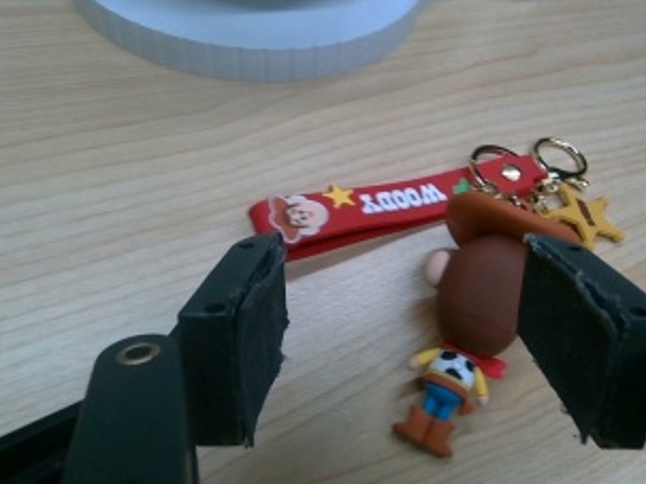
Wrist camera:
Find a yellow star charm. Give the pixel, then the depth in cm. -> [585, 214], 16cm
Out of point [295, 97] and point [536, 54], which is closer in? -> point [295, 97]
